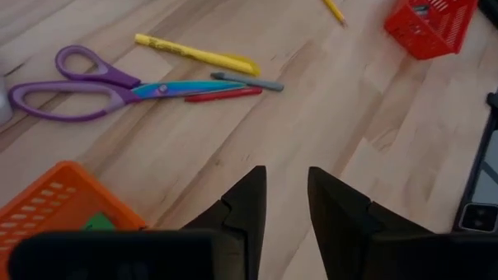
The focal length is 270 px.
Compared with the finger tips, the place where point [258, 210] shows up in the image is lower.
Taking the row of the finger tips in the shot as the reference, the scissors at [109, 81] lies above it.
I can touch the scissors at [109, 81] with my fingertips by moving 0.161 metres to the left, 0.016 metres up and 0.160 metres forward.
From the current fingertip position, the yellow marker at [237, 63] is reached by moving 0.043 metres to the left, 0.028 metres up and 0.218 metres forward.
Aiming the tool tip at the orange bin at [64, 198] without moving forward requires 0.177 metres to the left and 0.069 metres down.
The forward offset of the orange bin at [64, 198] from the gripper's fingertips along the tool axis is 0.091 metres.
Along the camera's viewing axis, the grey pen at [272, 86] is 0.321 metres out.
